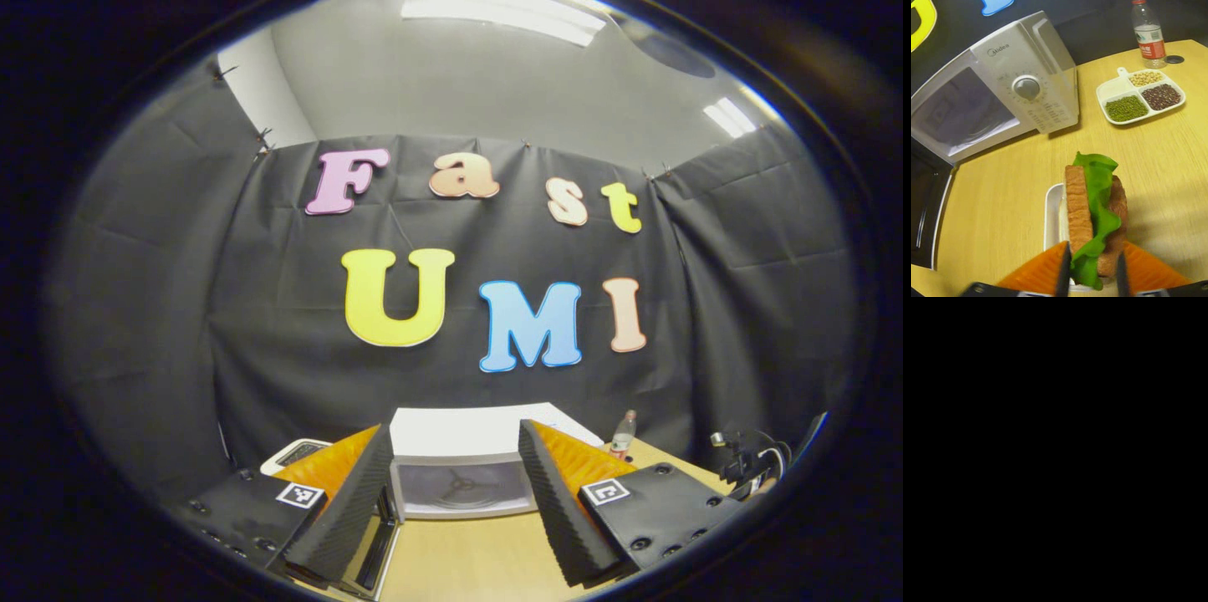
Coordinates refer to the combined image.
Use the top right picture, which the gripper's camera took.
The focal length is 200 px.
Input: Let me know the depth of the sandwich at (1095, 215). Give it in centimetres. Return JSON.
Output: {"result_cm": 11.9}
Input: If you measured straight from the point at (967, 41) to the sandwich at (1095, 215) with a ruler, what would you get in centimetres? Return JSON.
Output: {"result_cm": 66.7}
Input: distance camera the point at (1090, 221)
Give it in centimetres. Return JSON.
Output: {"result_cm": 11.5}
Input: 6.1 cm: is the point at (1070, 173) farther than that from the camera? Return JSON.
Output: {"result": true}
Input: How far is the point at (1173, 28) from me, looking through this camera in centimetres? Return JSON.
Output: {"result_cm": 40.9}
